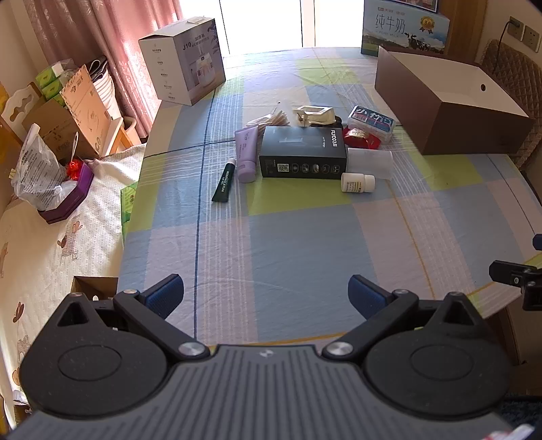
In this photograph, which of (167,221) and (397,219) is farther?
(167,221)

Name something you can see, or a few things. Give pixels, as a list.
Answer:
- window (261, 24)

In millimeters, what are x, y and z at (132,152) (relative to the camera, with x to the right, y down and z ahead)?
(-542, -255, 900)

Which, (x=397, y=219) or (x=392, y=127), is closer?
(x=397, y=219)

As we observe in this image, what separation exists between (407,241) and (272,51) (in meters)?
0.70

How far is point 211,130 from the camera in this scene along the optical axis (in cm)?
47.2

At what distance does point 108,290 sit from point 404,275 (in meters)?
0.62

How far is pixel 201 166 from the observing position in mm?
421

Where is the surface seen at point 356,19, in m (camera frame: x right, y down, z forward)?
(0.676, -1.470, 1.382)

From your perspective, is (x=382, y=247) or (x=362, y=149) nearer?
(x=382, y=247)

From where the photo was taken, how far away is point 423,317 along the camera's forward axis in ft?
0.27

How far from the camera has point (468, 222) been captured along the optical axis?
30.3cm

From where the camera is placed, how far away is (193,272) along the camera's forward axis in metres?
0.31

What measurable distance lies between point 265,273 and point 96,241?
67.3cm

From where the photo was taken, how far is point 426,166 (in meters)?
0.38

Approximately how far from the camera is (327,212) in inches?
13.44

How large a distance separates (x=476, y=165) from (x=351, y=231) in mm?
334

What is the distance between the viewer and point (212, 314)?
0.898 feet
